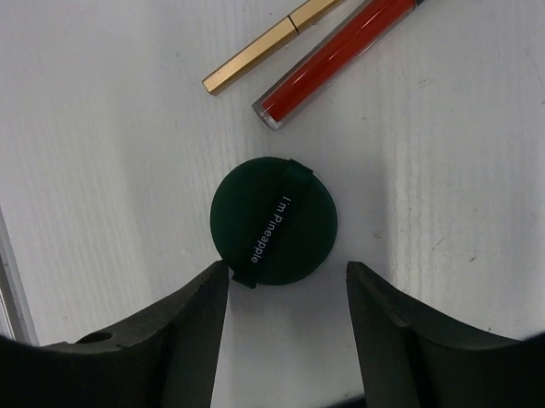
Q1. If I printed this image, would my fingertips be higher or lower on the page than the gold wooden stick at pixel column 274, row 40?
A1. Lower.

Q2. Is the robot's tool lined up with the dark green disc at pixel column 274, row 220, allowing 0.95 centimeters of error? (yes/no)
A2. No.

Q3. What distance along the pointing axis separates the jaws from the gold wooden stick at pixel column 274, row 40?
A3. 50 millimeters.

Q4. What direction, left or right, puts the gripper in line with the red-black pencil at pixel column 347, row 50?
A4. Right.

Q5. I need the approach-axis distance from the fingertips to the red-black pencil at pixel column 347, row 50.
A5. 44 millimeters.

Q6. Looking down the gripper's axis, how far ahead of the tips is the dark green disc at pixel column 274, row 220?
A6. 7 millimeters.

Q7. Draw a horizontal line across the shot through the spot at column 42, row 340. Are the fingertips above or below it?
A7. Above.

